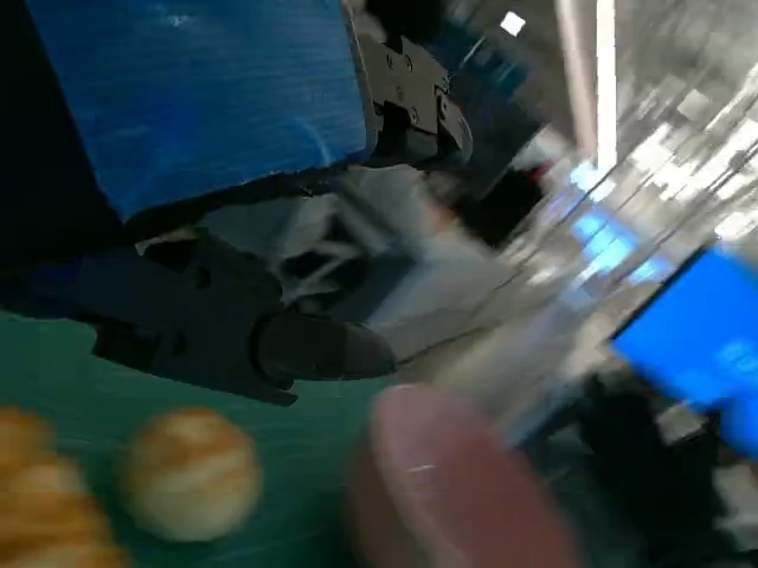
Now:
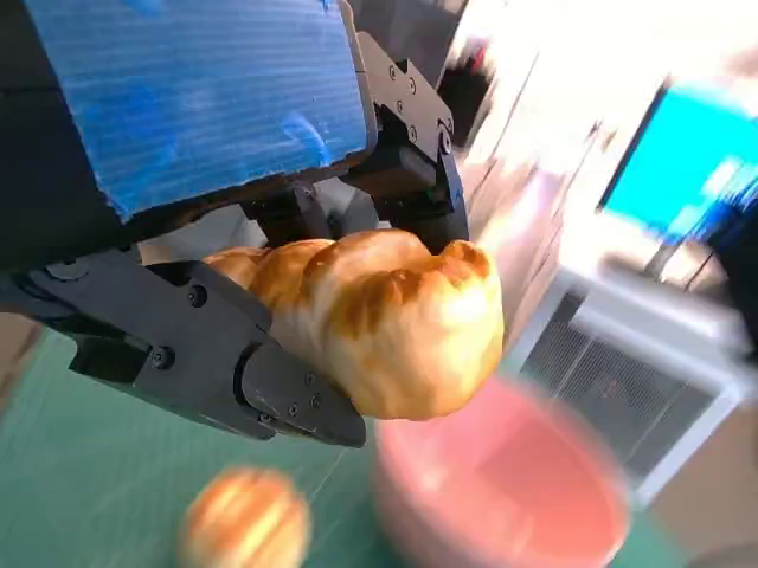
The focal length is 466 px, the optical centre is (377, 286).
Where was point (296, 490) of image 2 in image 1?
[255, 457]
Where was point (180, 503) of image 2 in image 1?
[151, 418]
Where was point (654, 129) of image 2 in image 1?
[680, 288]
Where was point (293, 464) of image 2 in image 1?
[262, 435]
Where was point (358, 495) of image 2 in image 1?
[311, 489]
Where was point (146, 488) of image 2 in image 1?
[126, 391]
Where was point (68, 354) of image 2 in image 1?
hidden
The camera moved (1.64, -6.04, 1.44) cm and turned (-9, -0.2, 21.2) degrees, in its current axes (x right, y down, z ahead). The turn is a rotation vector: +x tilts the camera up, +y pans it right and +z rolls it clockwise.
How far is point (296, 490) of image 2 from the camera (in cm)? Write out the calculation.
Match in image 1: (255, 457)
Lens distortion: small
With the camera's turn undone = (255, 457) rotated by (9, 0.2, -21.2) degrees = (316, 409)
Disparity in y = 409 - 490 = -81 px
Pixels from centre = 409 - 286 = 123 px
Depth = (focal length * move down - pixels from centre * move ahead) / disparity = (466 * (-6.04) - 123 * 1.44) / (-81) = (-2814.64 - 177.12) / (-81) = -2991.76 / (-81) = 36.9 cm
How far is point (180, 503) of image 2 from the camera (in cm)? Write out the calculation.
Match in image 1: (151, 418)
Lens distortion: small
With the camera's turn undone = (151, 418) rotated by (9, 0.2, -21.2) degrees = (210, 411)
Disparity in y = 411 - 503 = -92 px
Pixels from centre = 411 - 286 = 125 px
Depth = (focal length * move down - pixels from centre * move ahead) / disparity = (466 * (-6.04) - 125 * 1.44) / (-92) = (-2814.64 - 180) / (-92) = -2994.64 / (-92) = 32.6 cm
